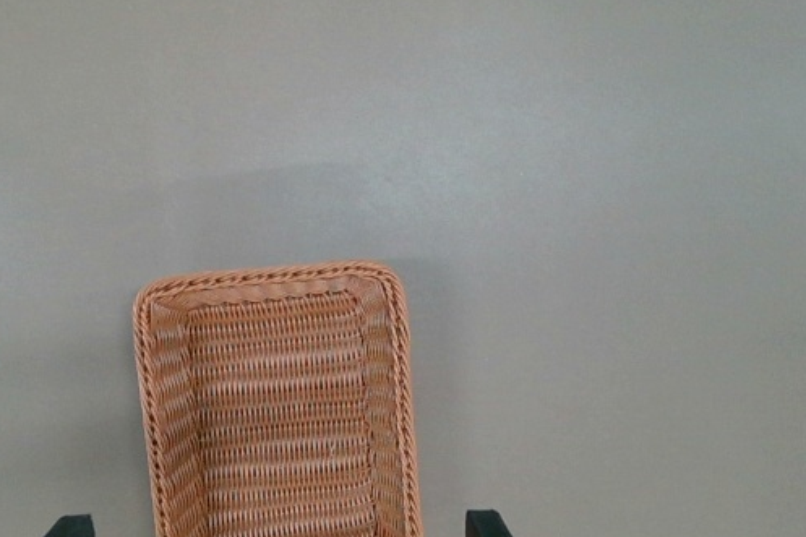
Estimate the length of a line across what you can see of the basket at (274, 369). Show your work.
Real size ≈ 23.8 cm
Opposite edges: (149, 459), (413, 437)
Size in the image = √((413 − 149)² + (459 − 437)²) = 265 px
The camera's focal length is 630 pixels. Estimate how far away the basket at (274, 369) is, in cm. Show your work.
Distance from the camera = focal length × real size ÷ size in the image = 630 × 23.8 ÷ 265 = 56.6 cm
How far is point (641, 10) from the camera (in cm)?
58.6
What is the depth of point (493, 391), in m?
0.621
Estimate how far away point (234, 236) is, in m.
0.610
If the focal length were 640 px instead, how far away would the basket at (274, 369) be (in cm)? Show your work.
Distance from the camera = focal length × real size ÷ size in the image = 640 × 23.8 ÷ 265 = 57.5 cm
